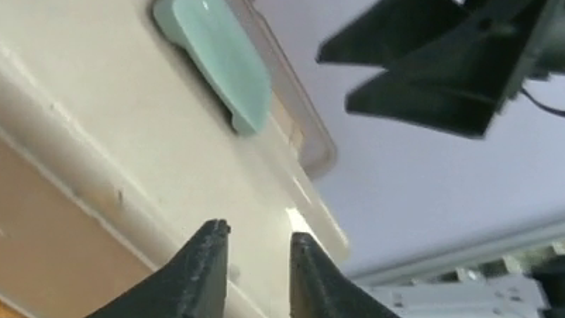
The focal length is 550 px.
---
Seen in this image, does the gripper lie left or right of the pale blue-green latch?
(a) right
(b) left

(a)

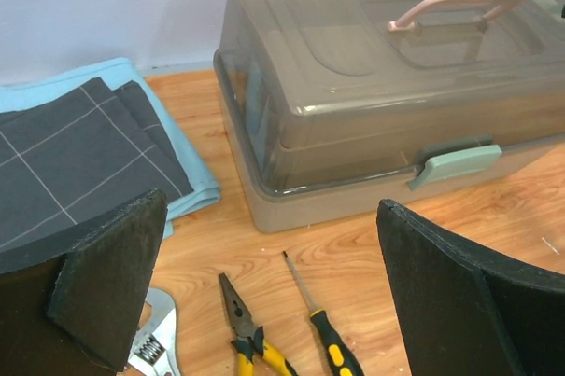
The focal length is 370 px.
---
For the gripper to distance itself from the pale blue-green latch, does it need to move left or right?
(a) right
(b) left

(b)

